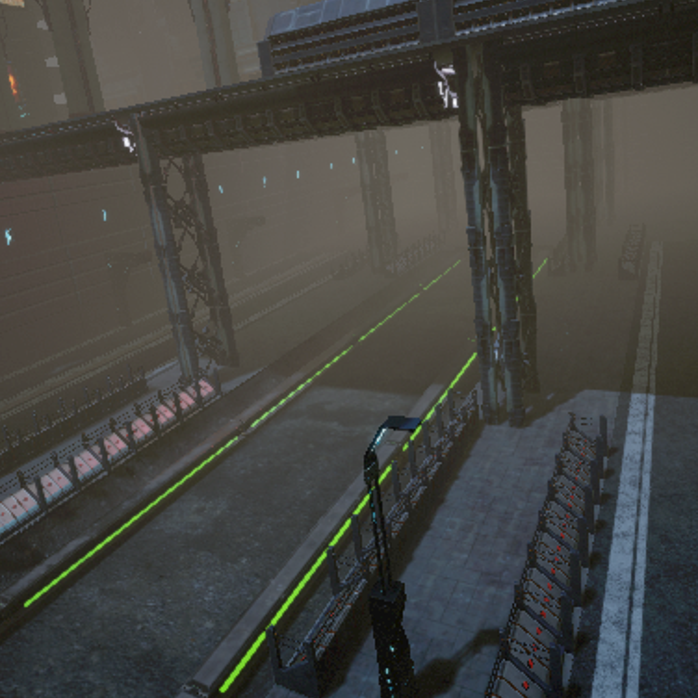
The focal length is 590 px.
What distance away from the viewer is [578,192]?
37136 millimetres

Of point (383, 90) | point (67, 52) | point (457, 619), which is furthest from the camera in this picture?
point (67, 52)

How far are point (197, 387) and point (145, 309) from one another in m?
18.5

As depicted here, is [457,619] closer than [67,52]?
Yes

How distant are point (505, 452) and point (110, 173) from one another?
30.4 metres

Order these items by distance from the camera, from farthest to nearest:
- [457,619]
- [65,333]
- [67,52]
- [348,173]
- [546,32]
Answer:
1. [348,173]
2. [65,333]
3. [67,52]
4. [546,32]
5. [457,619]

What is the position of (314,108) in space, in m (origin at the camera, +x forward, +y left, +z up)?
(18.64, 1.15, 7.94)

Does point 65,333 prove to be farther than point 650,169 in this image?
No

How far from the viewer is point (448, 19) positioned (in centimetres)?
1529

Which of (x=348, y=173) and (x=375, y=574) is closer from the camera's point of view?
(x=375, y=574)

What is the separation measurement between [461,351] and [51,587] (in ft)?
60.4

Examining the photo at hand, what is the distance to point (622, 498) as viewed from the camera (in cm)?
1606

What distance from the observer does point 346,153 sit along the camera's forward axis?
208 ft

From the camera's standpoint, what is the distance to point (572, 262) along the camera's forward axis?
3646 centimetres

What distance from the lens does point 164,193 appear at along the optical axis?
23485 millimetres

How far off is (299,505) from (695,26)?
55.6 feet

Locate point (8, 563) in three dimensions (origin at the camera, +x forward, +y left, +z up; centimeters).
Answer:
(1743, 969, -595)

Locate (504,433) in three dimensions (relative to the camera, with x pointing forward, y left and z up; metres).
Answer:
(19.81, -4.97, -2.59)

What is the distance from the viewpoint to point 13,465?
21740mm

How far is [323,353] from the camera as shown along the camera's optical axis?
98.3 feet

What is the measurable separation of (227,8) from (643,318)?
2655 centimetres

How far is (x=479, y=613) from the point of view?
43.2 feet

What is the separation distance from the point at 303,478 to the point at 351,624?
8366mm
